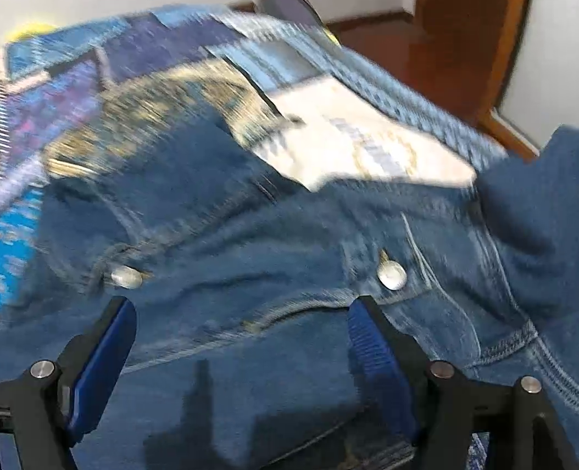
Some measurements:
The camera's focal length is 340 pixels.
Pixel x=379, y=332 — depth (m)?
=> Roughly 0.09 m
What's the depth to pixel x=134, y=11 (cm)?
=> Roughly 106 cm
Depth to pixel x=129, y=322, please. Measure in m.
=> Roughly 0.10 m
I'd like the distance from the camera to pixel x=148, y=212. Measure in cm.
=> Roughly 24 cm
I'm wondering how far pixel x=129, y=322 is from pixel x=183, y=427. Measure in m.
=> Roughly 0.11 m
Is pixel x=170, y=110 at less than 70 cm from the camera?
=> Yes
